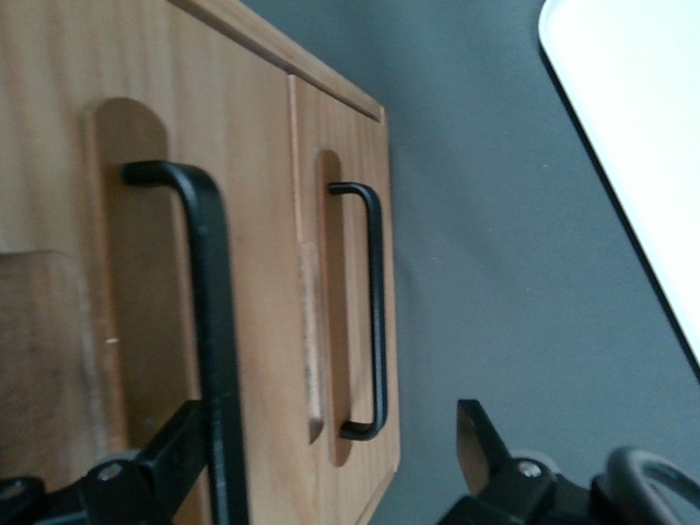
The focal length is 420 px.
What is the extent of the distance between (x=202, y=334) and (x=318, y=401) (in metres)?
0.146

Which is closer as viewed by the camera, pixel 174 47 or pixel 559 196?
pixel 174 47

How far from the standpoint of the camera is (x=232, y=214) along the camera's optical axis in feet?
0.598

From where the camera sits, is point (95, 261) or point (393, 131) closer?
point (95, 261)

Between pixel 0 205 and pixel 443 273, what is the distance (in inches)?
12.74

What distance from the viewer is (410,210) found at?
1.261ft

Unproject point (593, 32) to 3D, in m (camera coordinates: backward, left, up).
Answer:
(-0.306, -0.175, 0.170)

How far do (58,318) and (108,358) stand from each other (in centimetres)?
1.9

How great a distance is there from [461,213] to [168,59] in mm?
271

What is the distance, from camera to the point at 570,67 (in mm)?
314

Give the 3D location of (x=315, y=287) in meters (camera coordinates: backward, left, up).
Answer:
(-0.252, 0.023, -0.014)

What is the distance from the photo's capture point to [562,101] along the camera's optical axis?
32.4 centimetres

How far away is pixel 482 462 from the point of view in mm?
105

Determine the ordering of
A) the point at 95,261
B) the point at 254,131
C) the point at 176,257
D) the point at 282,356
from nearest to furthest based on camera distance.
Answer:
the point at 95,261 → the point at 176,257 → the point at 254,131 → the point at 282,356

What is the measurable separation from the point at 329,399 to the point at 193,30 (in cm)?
21.2

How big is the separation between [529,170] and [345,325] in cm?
19.6

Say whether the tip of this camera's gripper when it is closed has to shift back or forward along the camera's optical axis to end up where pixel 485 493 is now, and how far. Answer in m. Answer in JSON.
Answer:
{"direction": "back", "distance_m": 0.068}

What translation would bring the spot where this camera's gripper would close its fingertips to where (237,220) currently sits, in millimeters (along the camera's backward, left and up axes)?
(-31, 42, 72)

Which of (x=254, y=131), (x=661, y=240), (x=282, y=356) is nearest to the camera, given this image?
(x=254, y=131)

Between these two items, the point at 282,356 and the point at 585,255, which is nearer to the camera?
the point at 282,356

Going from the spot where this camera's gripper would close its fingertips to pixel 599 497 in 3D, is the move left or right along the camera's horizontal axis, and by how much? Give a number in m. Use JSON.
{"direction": "right", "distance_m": 0.061}

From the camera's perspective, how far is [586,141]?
32.1cm

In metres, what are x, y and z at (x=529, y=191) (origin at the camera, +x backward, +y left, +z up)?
(-0.341, -0.142, 0.058)

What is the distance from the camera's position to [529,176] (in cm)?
34.0

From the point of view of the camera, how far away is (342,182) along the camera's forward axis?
26.5cm

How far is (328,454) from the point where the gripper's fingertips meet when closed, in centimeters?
13.2

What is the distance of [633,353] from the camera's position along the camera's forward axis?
324 mm
